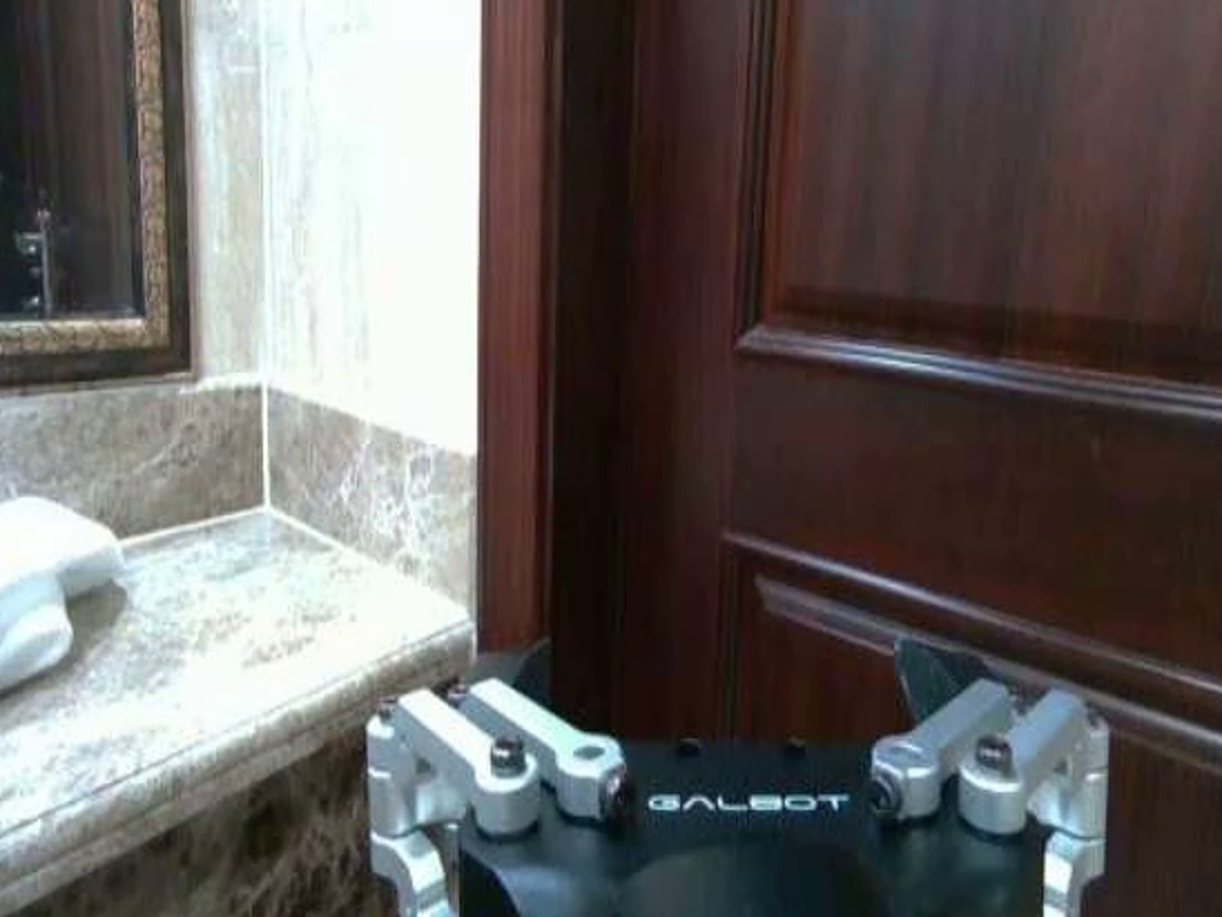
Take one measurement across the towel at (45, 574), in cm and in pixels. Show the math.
True span: about 12.5 cm
Edges: (45, 498), (45, 670)
Apparent span = 670 - 498 = 172 px
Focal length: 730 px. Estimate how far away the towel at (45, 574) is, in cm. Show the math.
Distance from the camera = focal length * true span / apparent span = 730 * 12.5 / 172 = 53.1 cm
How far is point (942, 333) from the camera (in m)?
0.538
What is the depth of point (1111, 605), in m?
0.490
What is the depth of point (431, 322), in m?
0.691
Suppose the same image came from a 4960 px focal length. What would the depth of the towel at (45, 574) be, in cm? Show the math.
Distance from the camera = focal length * true span / apparent span = 4960 * 12.5 / 172 = 360.5 cm
